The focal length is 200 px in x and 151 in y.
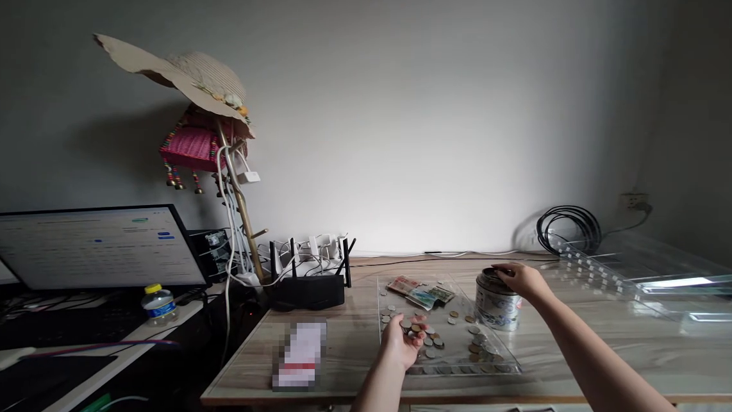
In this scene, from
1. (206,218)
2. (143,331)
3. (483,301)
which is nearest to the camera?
(483,301)

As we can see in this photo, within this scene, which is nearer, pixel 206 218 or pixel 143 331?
pixel 143 331

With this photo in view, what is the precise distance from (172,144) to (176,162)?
12.9 cm

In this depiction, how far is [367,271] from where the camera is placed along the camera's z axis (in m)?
0.85

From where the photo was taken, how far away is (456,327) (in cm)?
48.0

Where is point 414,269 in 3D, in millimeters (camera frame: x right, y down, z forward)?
(201, 349, 826)

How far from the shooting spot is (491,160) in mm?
1241

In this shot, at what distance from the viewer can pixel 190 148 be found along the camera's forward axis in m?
0.62

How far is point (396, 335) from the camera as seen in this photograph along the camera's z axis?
37.3 centimetres

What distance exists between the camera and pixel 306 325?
1.690 feet

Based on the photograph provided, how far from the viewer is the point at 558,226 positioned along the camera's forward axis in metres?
0.95

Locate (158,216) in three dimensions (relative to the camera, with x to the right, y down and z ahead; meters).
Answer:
(-0.593, 0.042, 0.575)

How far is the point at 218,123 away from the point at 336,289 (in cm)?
78.6

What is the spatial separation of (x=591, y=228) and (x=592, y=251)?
147mm

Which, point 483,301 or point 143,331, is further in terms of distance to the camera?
point 143,331

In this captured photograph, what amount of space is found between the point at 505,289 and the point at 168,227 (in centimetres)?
91.3

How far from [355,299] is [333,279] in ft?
0.36

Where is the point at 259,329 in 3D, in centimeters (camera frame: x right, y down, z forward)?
(-26.7, 41.4, 50.3)

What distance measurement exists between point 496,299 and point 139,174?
1.47m

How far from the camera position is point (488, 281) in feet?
1.52

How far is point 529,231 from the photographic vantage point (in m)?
0.94

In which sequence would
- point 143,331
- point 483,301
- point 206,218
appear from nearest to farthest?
point 483,301, point 143,331, point 206,218
